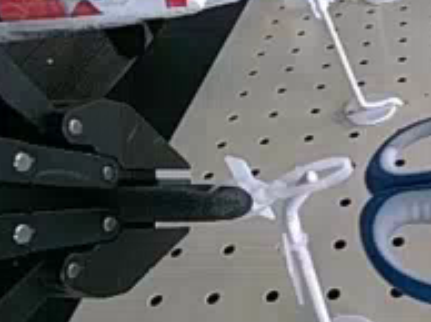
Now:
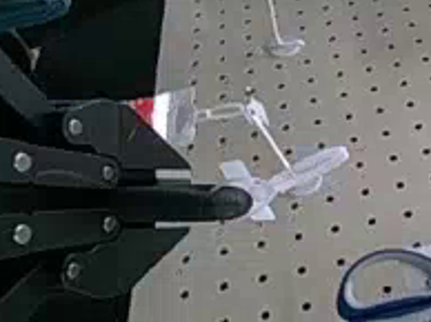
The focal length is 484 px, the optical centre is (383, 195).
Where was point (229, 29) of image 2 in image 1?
out of view
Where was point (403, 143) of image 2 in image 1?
out of view
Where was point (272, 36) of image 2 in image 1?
out of view
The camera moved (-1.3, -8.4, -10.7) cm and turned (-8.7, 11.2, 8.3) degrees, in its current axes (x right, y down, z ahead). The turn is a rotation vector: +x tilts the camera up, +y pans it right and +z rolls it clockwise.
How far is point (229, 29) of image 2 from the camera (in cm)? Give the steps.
Match in image 1: out of view, so can't triangulate
Depth ≈ 53.0 cm
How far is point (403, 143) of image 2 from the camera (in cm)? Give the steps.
Match in image 1: out of view, so can't triangulate
Depth ≈ 42.2 cm
